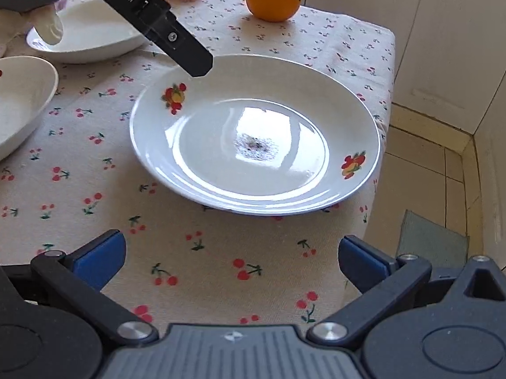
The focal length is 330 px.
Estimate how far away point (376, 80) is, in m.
0.358
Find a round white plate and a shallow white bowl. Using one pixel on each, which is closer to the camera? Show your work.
Round white plate: at (265, 135), depth ≈ 26.1 cm
Shallow white bowl: at (97, 33), depth ≈ 40.9 cm
Comparison: 26.1 < 40.9
Answer: round white plate
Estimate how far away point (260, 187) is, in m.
0.221
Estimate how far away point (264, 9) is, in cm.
43.6
